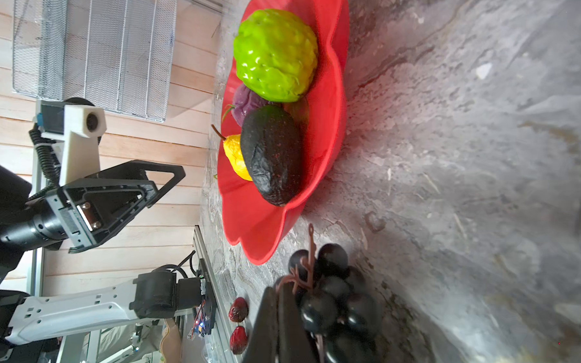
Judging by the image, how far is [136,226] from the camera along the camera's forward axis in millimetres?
711

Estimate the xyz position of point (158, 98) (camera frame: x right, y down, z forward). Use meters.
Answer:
(-0.375, -0.221, 0.577)

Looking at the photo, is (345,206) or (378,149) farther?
(345,206)

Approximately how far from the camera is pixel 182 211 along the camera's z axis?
0.779 m

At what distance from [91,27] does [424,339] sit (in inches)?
31.14

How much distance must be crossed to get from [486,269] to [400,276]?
0.038 m

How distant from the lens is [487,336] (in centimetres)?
9.4

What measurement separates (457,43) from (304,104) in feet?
0.400

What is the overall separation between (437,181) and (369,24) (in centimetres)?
11.3

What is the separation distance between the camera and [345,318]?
11.3cm

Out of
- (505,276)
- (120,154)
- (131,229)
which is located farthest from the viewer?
(131,229)

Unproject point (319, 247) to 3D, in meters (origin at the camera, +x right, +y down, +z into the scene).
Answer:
(0.023, 0.050, 0.182)

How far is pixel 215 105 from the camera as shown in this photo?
0.629 metres

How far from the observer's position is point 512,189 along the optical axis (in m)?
0.090

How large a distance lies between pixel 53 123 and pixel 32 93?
523 mm

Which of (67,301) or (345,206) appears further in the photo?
(67,301)

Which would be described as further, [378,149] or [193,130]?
[193,130]

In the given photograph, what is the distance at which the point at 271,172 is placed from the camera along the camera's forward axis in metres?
0.178

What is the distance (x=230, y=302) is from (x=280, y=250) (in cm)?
20.1

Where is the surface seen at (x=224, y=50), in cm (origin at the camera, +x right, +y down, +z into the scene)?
(-18.2, -33.8, 57.2)

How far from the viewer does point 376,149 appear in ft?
0.466

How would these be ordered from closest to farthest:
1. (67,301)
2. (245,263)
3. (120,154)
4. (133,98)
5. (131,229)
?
(245,263)
(67,301)
(133,98)
(120,154)
(131,229)

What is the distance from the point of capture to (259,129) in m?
0.182
